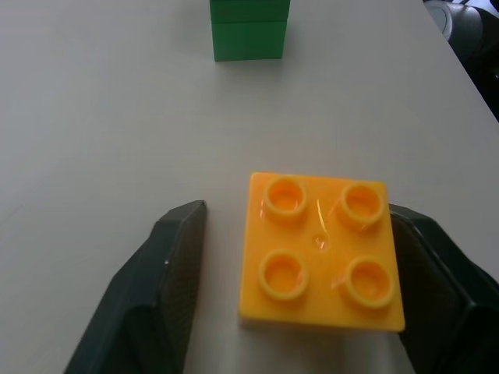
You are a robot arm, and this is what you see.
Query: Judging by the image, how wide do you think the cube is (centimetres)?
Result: 3.5 cm
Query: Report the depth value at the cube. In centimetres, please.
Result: 7.4 cm
